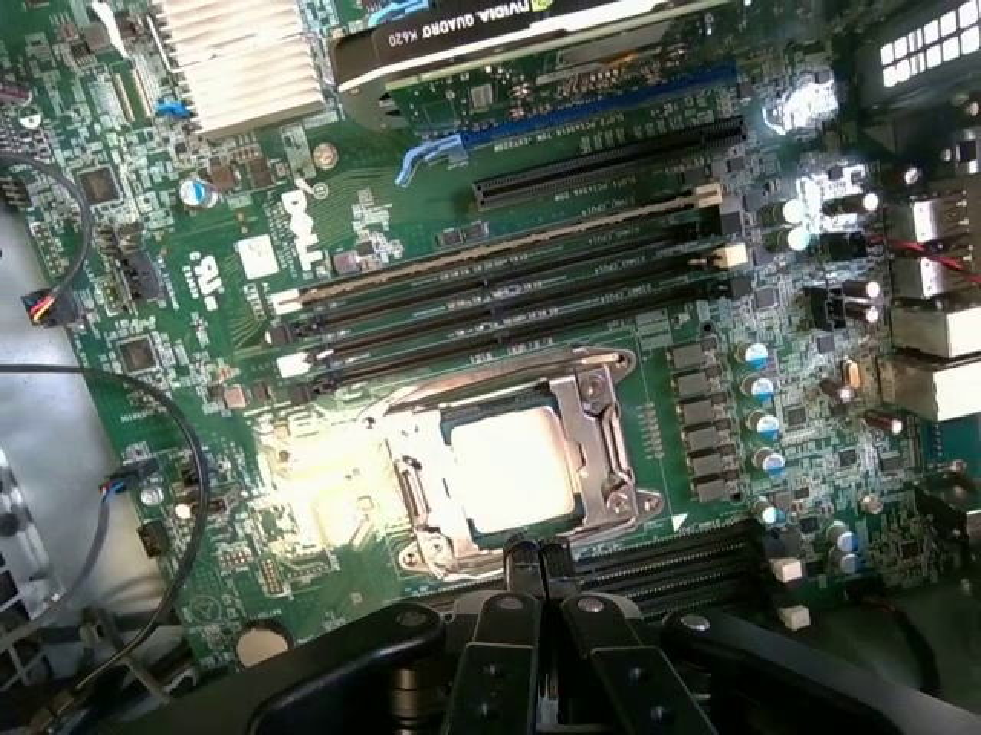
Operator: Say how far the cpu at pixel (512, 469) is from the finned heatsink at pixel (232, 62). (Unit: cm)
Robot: About 16.1 centimeters.
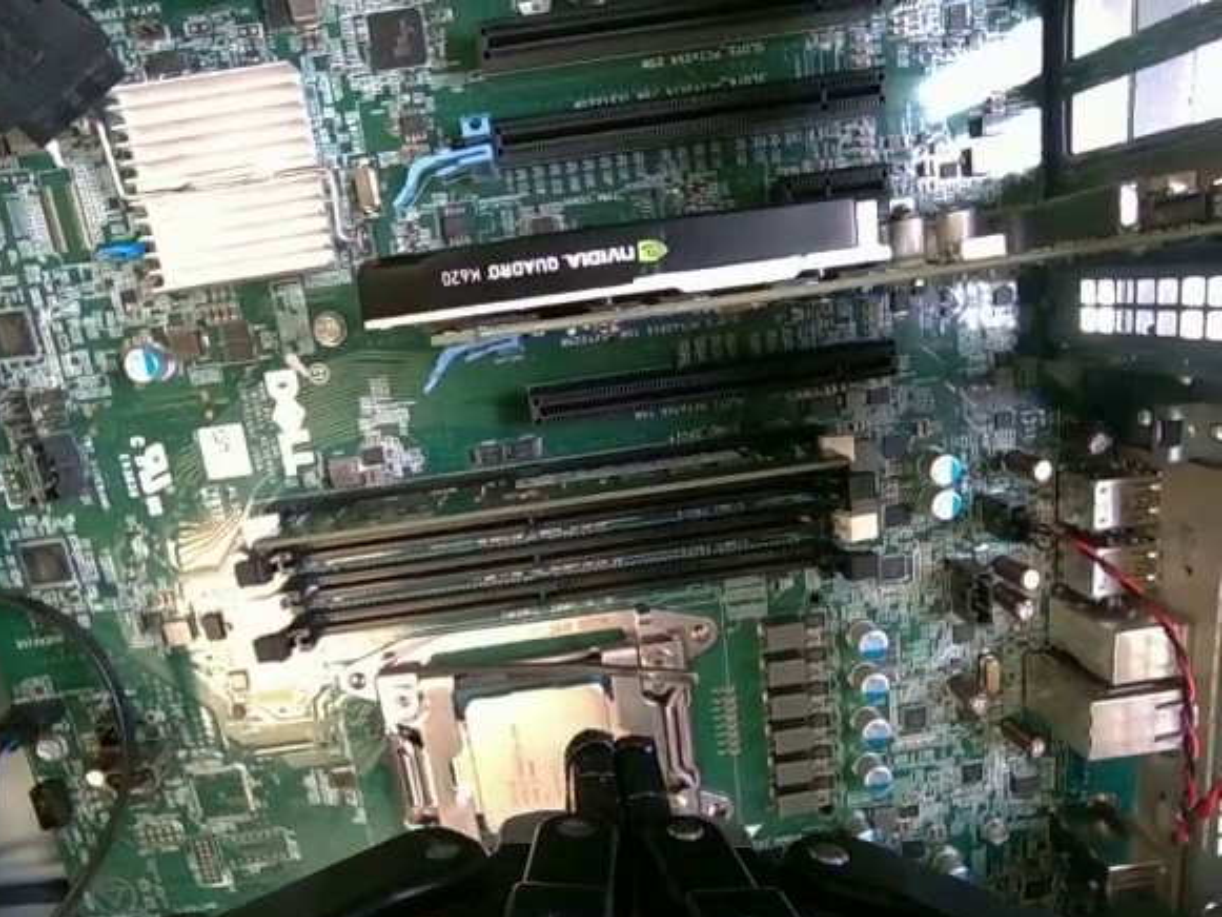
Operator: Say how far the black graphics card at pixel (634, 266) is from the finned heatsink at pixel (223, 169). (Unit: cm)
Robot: About 10.7 centimeters.
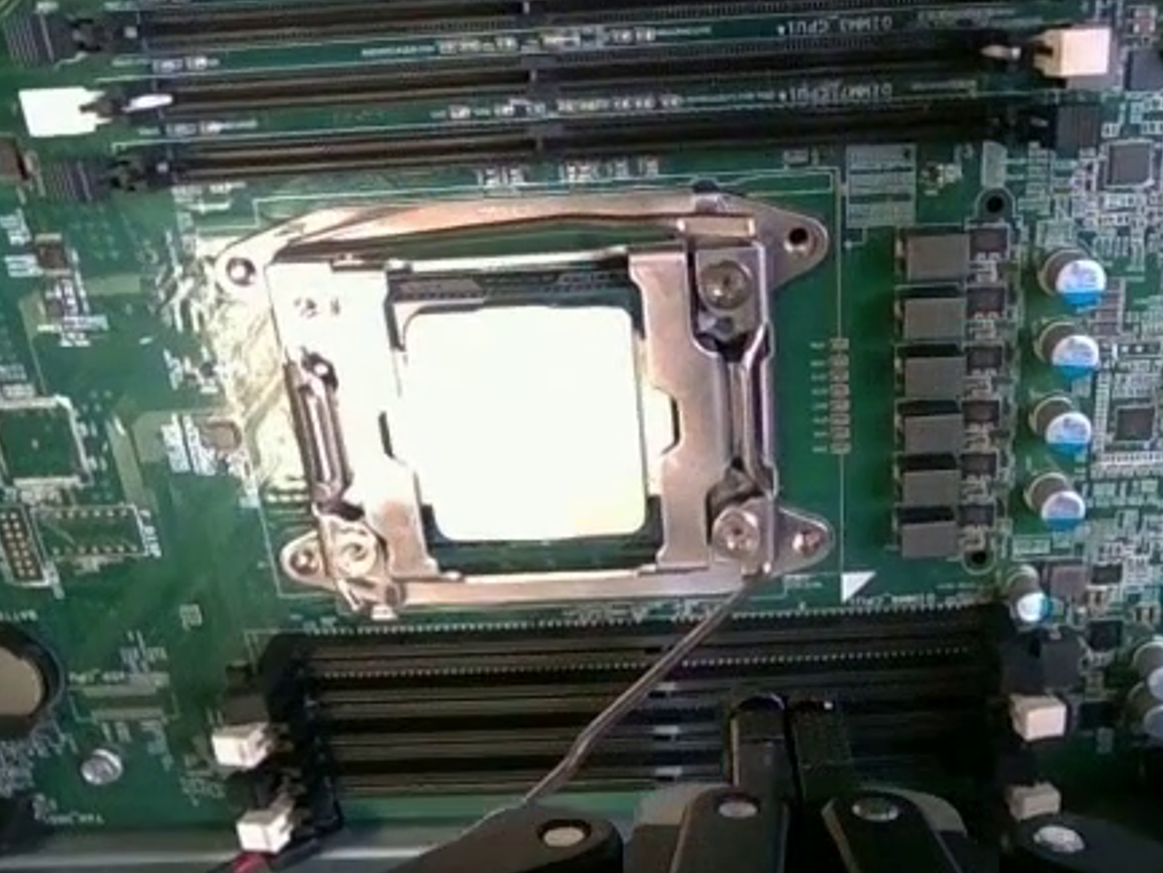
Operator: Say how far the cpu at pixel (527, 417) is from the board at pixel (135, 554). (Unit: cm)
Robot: About 8.4 centimeters.
